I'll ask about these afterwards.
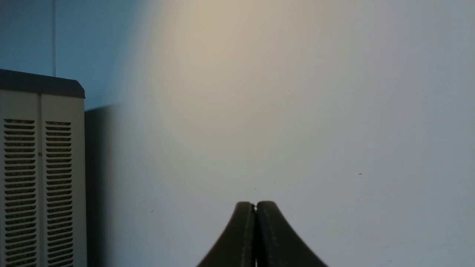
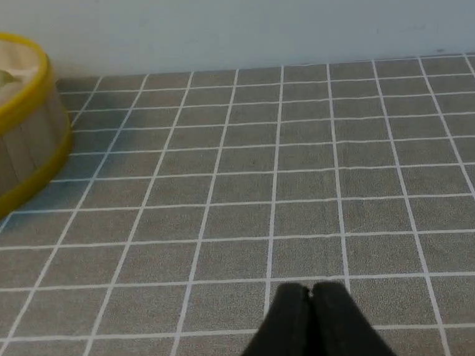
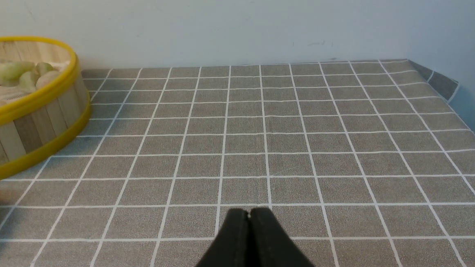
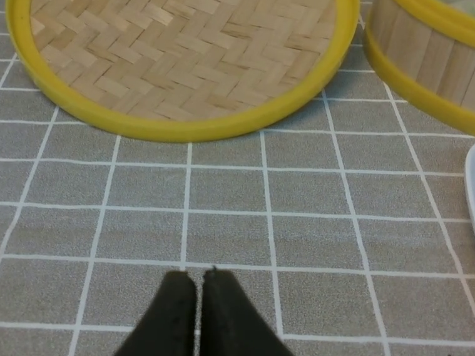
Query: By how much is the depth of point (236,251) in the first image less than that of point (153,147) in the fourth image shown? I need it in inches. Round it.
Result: 11 in
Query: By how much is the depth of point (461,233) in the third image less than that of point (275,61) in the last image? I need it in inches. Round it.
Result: 4 in
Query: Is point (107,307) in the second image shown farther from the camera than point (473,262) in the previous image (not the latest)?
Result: yes
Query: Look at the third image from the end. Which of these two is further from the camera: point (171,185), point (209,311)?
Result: point (171,185)
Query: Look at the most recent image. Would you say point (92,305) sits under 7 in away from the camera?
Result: no
